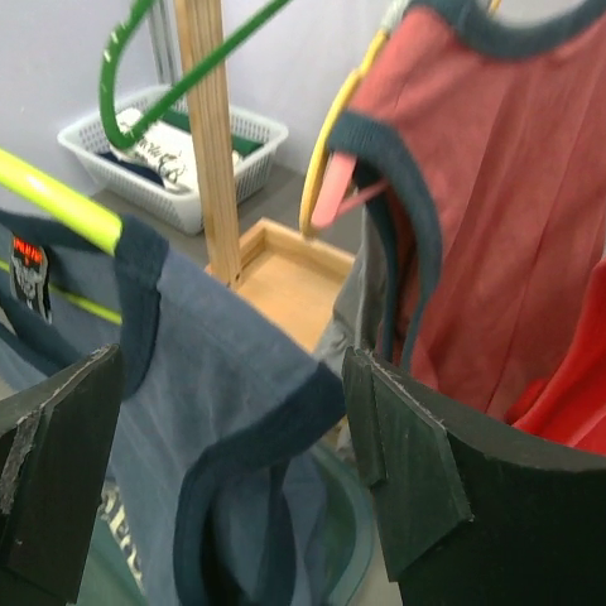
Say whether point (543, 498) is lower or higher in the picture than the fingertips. In the picture, point (543, 498) appears lower than the fingertips.
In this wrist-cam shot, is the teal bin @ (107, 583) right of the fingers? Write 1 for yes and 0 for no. 0
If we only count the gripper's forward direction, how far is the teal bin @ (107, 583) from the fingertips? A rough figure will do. The remaining forward travel before the fingers are even with the teal bin @ (107, 583) is 0.01 m.
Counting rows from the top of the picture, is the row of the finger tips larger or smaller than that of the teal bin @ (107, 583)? The row number is smaller for the finger tips.
